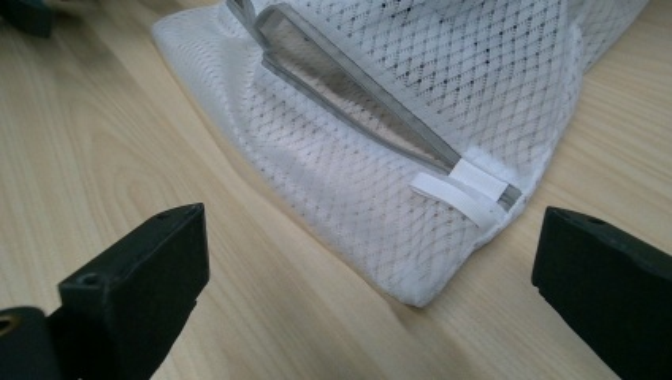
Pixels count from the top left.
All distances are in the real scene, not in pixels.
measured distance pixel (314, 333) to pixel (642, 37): 28.5 cm
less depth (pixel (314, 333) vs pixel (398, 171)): pixel (314, 333)
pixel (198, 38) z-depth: 25.2 cm
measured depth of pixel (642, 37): 23.1 cm
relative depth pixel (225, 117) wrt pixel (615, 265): 13.4 cm
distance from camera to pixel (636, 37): 23.1 cm
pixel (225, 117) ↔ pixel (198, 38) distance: 9.3 cm
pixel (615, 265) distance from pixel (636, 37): 25.0 cm
